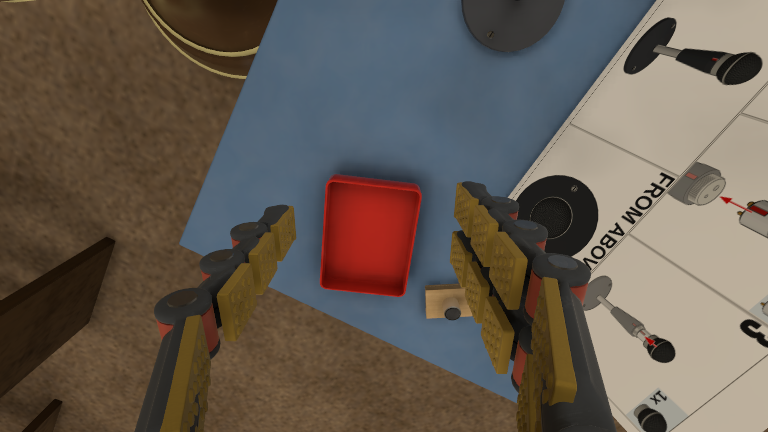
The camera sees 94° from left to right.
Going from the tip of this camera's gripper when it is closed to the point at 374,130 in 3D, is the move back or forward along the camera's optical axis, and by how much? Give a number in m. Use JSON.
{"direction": "forward", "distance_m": 0.280}

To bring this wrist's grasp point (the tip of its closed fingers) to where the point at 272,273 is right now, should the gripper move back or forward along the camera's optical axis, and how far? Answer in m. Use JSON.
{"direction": "back", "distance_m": 0.021}

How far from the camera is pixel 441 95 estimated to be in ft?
1.42

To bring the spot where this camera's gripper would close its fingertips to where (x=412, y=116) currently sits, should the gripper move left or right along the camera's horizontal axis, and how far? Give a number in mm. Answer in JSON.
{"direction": "right", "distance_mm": 40}

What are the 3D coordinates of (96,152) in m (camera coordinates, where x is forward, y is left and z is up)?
(1.276, 1.014, 0.224)

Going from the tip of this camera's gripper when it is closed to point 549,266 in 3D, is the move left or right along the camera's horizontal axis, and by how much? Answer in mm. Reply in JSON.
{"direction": "right", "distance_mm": 50}

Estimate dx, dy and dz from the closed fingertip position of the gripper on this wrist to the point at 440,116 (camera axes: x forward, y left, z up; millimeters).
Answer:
(272, -74, 131)

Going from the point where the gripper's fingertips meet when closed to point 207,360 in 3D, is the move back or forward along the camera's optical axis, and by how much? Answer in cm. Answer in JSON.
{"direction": "back", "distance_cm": 6.8}

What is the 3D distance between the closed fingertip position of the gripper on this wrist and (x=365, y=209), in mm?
317

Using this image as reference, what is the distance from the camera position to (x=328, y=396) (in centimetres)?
171.4

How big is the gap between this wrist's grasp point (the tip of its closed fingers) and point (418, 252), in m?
0.35

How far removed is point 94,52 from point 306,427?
1.78 m

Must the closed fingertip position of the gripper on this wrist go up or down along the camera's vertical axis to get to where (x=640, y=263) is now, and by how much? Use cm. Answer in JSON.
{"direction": "down", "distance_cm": 3.6}

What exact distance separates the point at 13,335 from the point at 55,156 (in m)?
0.60

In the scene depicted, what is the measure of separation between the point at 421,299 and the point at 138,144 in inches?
48.15

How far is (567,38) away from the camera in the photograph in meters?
0.41

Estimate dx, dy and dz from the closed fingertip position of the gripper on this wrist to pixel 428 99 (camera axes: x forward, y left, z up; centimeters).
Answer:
(26.5, -5.8, 15.0)

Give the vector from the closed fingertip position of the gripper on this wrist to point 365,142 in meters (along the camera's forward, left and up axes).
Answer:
(0.285, 0.018, 0.102)

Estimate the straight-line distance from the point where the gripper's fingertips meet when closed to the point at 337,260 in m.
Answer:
0.35

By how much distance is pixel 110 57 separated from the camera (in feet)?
3.80
